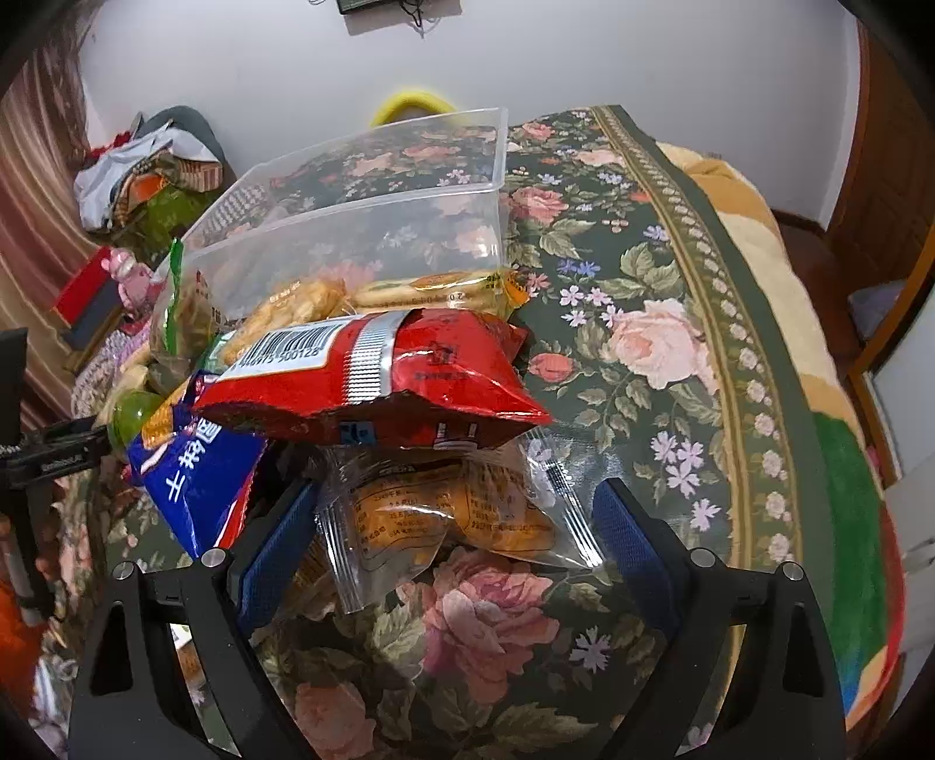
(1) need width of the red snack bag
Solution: 3.2cm
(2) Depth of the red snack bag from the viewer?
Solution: 7.4cm
